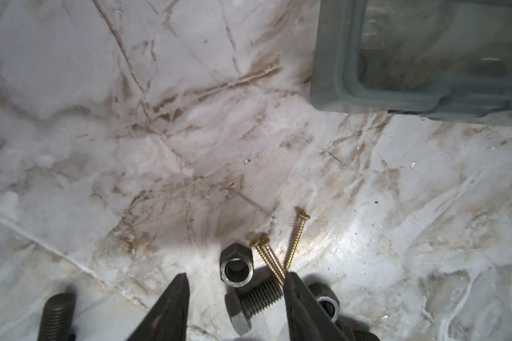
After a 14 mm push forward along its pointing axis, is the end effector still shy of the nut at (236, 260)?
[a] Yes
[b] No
[a] Yes
